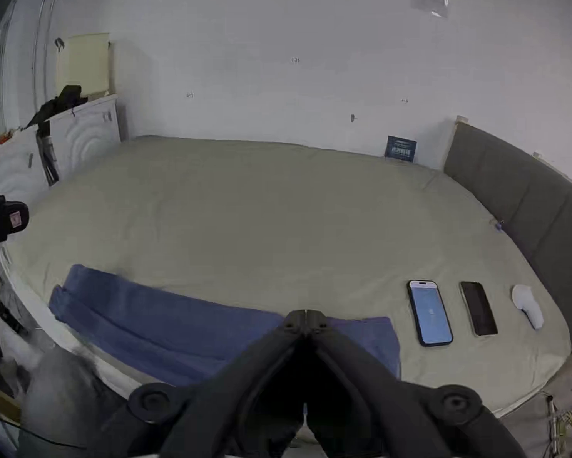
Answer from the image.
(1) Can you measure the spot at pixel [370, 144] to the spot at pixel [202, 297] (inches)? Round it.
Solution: About 44 in.
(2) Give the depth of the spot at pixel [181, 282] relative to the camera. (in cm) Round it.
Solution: 38 cm or so.
